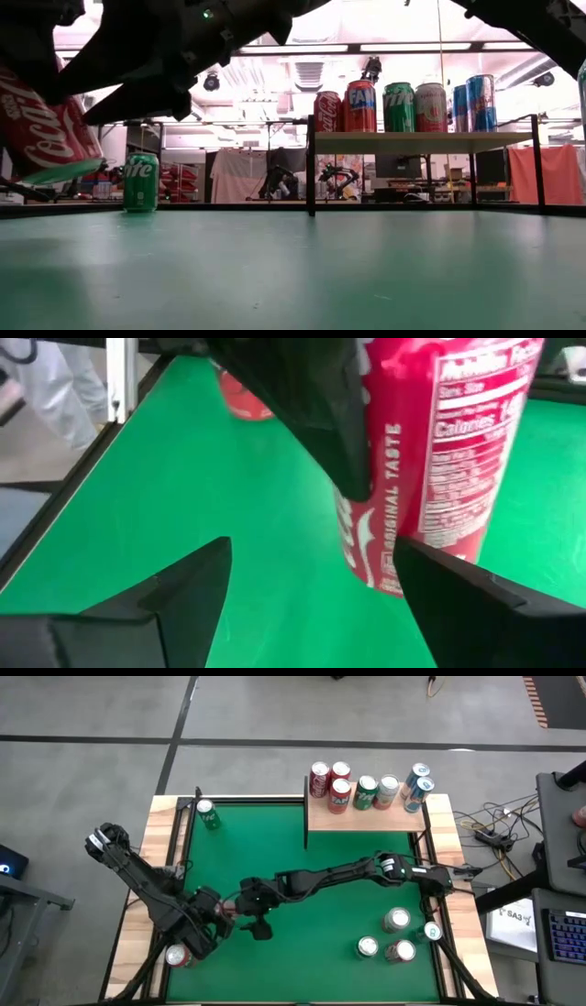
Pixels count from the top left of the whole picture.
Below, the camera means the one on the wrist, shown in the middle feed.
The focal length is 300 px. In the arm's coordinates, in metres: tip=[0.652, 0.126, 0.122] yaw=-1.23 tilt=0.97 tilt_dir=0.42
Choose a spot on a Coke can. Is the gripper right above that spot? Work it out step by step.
Coke can: pixel (440, 457)
Spot straight below the gripper: (324, 618)
Gap right in the picture ~ 0.036 m
Gap up in the picture ~ 0.011 m
Picture right, in the arm's axes = (cos(yaw), sin(yaw)) = (cos(-1.23), sin(-1.23)) = (0.334, -0.942)
Picture up, in the arm's axes = (-sin(yaw), cos(yaw)) = (0.942, 0.334)
Move = gap right * picture right + gap up * picture up = 0.036 * (0.334, -0.942) + 0.011 * (0.942, 0.334) = (0.022, -0.030) m
Goal = tip + move = (0.652, 0.126) + (0.022, -0.030) = (0.674, 0.096) m
Distance to move = sqrt(0.022**2 + (-0.030)**2) = 0.037 m
Lined up (within 0.02 m)? 0.037 >= 0.02, so no
